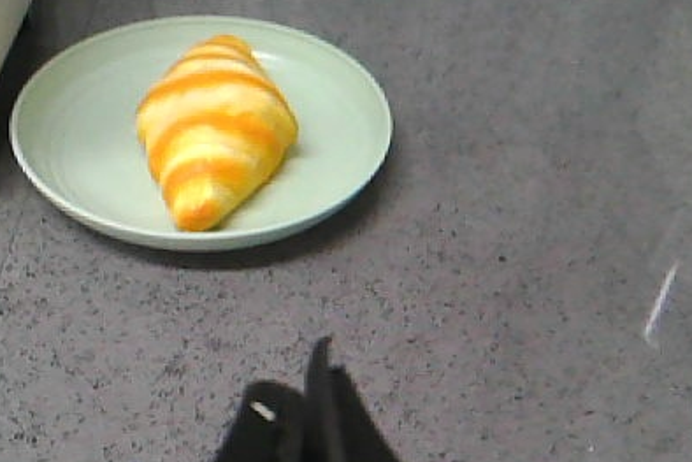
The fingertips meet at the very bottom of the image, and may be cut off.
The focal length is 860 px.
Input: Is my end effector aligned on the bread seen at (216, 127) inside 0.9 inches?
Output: no
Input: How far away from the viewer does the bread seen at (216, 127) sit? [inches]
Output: about 16.4 inches
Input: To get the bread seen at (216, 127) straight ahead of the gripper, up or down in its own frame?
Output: down
